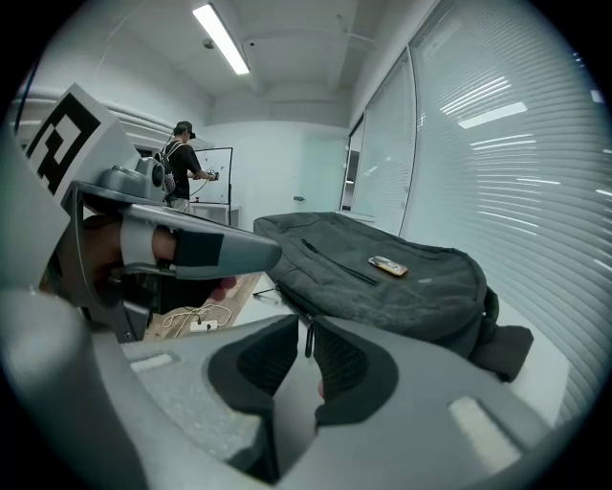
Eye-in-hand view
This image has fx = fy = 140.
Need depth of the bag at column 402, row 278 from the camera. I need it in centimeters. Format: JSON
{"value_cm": 22}
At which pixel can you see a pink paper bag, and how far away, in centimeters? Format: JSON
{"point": null, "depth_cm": null}
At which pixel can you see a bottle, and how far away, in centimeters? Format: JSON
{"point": null, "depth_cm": null}
